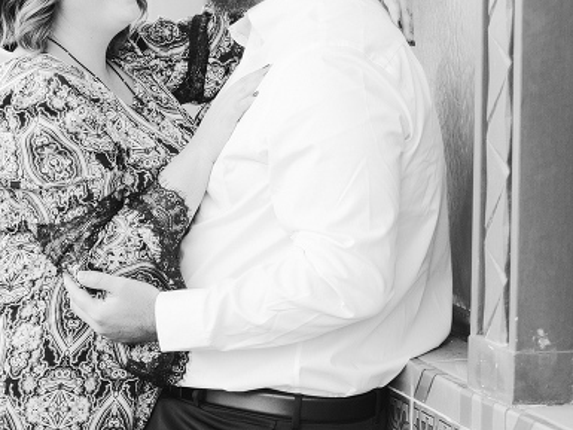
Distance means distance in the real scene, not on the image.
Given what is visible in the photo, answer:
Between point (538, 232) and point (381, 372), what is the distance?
39 cm

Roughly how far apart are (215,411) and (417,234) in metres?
0.44

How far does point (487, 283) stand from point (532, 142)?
0.84 feet

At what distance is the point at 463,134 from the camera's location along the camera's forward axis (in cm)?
364

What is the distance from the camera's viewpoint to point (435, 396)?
3.32 m

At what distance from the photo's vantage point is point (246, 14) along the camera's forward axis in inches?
134

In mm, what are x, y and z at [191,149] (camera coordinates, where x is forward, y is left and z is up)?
(3300, 160, 110)

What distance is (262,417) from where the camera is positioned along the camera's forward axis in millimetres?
3220

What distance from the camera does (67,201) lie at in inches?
128

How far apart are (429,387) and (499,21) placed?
64 centimetres

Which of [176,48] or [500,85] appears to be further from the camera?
[176,48]

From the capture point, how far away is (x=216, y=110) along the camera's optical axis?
330 centimetres

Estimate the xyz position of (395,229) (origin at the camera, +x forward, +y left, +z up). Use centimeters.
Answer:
(310, -17, -2)

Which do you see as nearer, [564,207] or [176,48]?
[564,207]

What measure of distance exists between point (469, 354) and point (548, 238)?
251 mm

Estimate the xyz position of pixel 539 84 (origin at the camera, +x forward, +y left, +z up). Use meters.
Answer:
(3.09, -0.39, 0.20)

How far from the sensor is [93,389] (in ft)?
11.0

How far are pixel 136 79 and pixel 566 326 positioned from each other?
3.09ft

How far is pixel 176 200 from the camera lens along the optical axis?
3.26 metres

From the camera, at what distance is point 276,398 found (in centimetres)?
323
